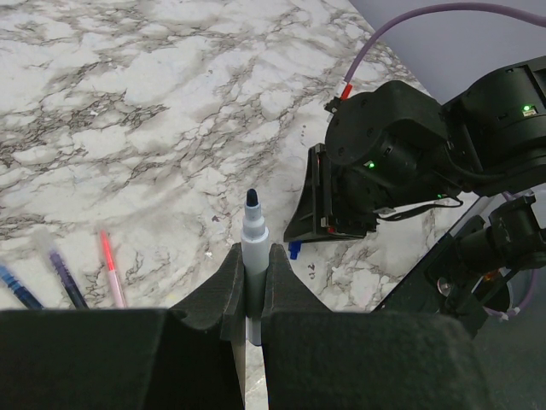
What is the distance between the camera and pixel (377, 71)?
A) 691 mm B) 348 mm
A
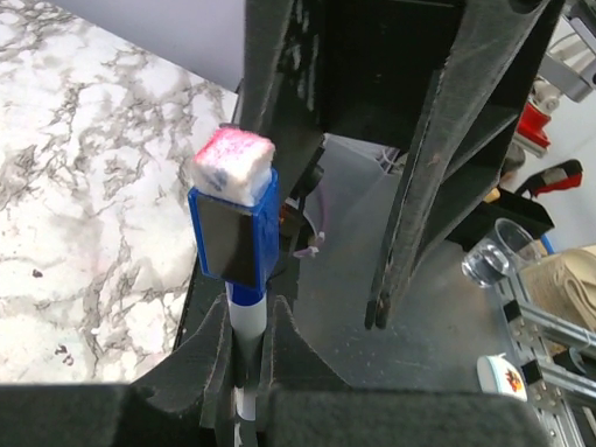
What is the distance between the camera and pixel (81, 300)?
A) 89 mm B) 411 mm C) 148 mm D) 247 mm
B
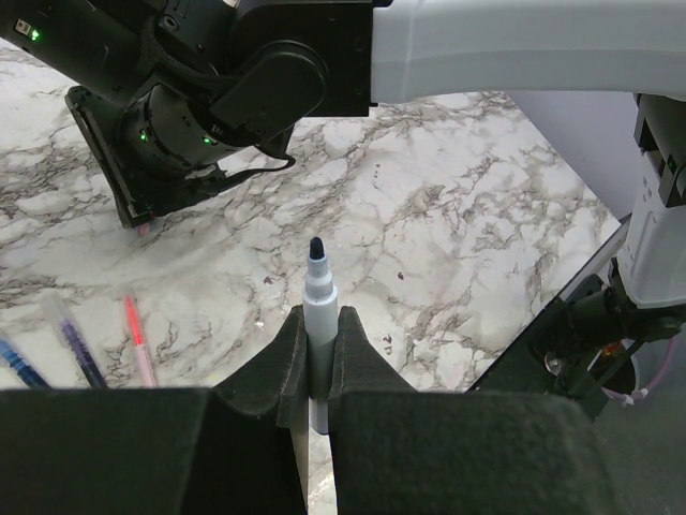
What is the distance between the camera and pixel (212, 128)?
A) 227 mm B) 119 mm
A
